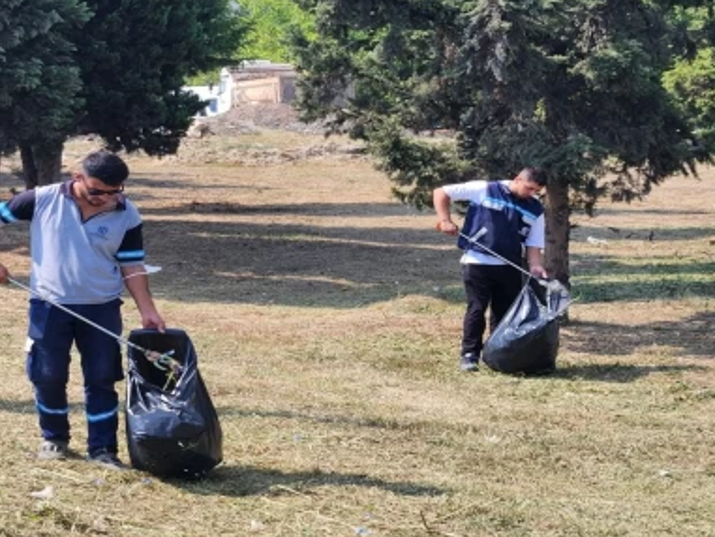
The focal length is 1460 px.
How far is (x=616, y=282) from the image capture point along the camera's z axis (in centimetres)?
1954

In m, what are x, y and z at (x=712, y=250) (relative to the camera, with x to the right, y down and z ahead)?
(5.77, -0.29, 23.82)

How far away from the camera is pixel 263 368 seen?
12489 millimetres

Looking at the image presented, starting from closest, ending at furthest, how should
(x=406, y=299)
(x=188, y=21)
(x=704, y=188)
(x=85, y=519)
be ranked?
(x=85, y=519), (x=406, y=299), (x=188, y=21), (x=704, y=188)

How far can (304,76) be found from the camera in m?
15.9

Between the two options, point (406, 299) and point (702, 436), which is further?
point (406, 299)

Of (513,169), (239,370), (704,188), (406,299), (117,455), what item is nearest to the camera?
(117,455)

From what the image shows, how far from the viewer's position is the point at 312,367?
1287 cm

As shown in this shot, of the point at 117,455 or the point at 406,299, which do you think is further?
the point at 406,299

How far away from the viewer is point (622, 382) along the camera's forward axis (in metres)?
12.6

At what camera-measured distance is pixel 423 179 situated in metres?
15.0

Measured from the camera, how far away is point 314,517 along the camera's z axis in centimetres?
689

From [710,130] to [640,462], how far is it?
6943 millimetres

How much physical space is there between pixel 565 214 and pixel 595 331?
1296mm

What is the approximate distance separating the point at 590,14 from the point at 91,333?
8.17m

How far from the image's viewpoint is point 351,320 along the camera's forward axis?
649 inches

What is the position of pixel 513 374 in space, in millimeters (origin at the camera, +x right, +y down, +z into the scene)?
(1339, 911, 12568)

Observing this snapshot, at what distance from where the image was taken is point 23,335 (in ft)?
44.6

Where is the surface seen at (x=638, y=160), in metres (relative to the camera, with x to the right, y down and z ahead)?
(2.88, -1.11, 14.97)

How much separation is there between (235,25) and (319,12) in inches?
637

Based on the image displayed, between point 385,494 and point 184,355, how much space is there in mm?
1262

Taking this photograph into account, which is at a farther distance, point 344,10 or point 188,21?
point 188,21

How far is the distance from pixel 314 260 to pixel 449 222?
11.4 meters
